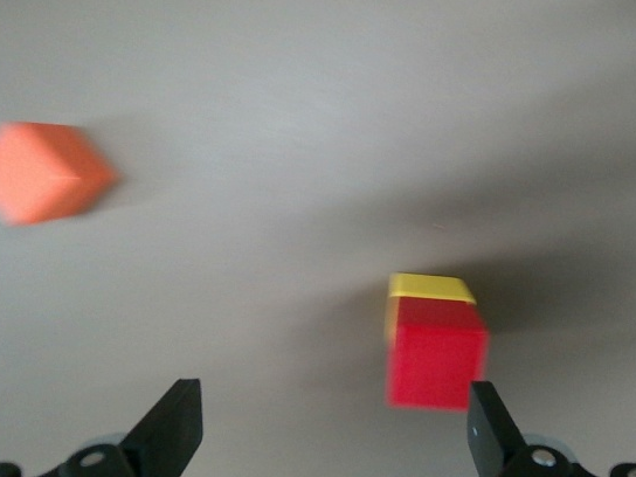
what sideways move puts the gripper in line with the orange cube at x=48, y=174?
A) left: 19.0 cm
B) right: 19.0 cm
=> A) left: 19.0 cm
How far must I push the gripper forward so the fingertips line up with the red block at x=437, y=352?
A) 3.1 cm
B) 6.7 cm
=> B) 6.7 cm
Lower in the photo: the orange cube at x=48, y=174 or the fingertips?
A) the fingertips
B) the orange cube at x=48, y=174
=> A) the fingertips
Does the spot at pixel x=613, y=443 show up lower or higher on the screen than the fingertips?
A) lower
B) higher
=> A) lower
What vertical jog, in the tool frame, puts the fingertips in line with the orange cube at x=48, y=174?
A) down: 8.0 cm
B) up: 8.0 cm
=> B) up: 8.0 cm
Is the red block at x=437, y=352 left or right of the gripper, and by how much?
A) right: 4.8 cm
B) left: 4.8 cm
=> A) right: 4.8 cm
